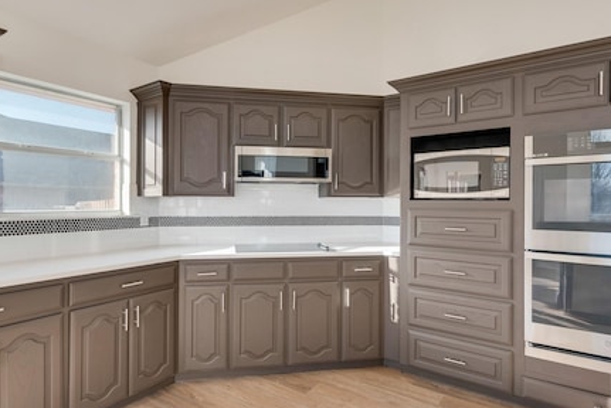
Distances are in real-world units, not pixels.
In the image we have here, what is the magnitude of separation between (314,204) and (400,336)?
4.33 feet

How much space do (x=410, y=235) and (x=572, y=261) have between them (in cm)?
96

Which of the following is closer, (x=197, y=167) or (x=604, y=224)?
(x=604, y=224)

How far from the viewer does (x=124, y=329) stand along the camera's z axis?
2.43 m

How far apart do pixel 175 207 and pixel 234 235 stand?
565 mm

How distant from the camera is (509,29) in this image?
3140 mm

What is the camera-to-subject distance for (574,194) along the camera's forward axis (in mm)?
2398

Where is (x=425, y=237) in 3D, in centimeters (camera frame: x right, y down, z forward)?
(84, 23, 293)

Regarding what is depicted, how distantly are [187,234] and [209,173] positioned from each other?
643mm

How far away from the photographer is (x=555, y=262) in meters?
2.47

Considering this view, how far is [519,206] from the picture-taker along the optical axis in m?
2.58

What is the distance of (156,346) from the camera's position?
105 inches

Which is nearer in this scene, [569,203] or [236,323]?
[569,203]

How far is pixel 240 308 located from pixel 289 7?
2540 mm

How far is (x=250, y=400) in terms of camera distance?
2616 mm

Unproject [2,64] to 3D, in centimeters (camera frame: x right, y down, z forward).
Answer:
(-183, -84, 238)

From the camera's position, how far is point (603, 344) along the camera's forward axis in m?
2.34

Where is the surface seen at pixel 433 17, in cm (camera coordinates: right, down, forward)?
(107, -158, 352)

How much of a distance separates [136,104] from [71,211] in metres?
1.02

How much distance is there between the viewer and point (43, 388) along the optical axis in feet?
6.64

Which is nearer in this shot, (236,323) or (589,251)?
(589,251)
